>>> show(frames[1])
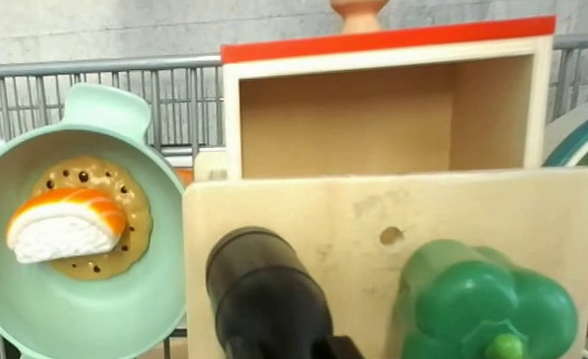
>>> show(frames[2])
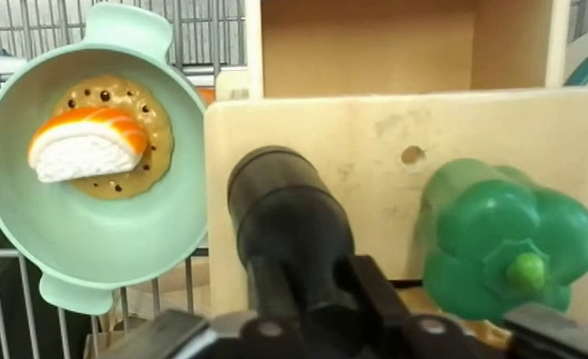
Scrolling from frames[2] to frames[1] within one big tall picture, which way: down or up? Up
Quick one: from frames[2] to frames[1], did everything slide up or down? Down
